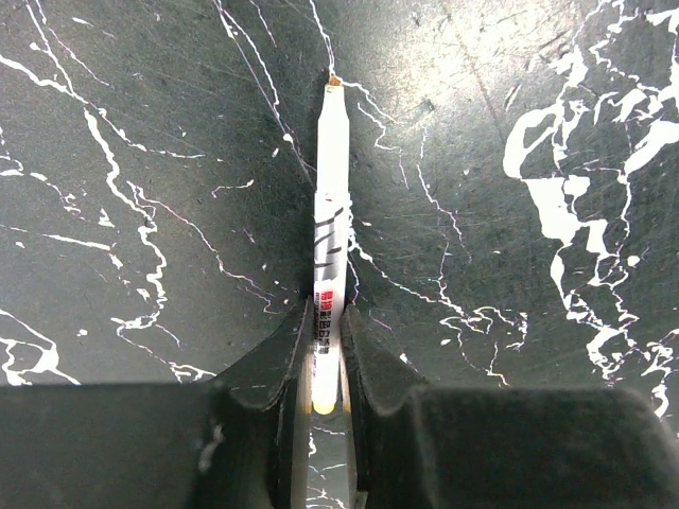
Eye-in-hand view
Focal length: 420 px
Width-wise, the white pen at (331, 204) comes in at 10 millimetres.
